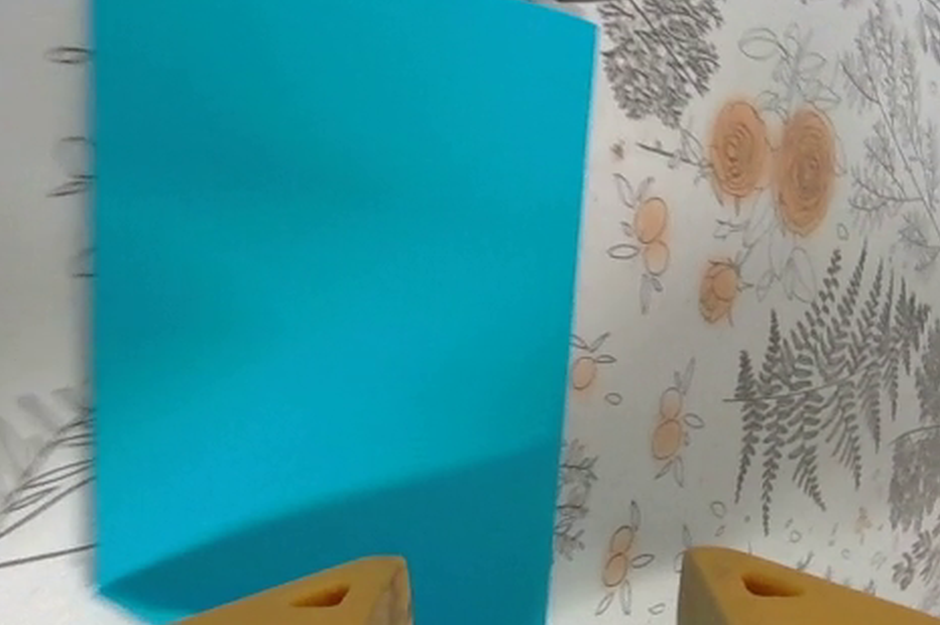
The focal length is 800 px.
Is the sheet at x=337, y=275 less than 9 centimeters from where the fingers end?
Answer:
Yes
